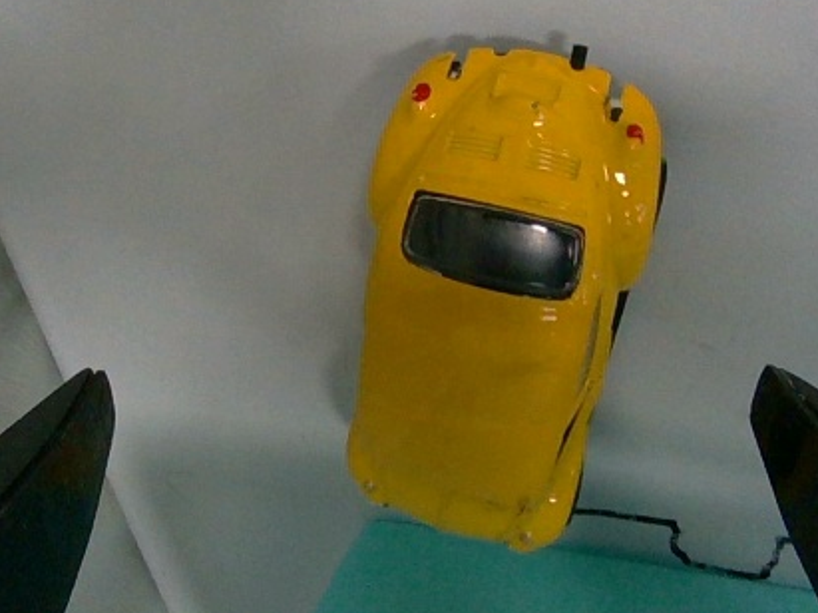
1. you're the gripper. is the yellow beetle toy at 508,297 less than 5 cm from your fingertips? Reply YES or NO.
YES.
